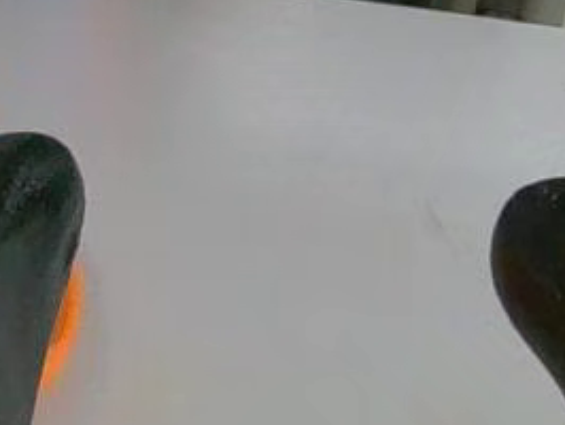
farther from lens, pixel x=111, y=341 or pixel x=49, y=188: Pixel x=111, y=341.
range pixel x=111, y=341 to pixel x=56, y=277: 0.17 m.
distance from pixel x=179, y=336 to pixel x=11, y=232: 0.19 m.
pixel x=555, y=239 distance to camera: 0.10 m.
camera-to-pixel x=11, y=232 distance: 0.08 m.
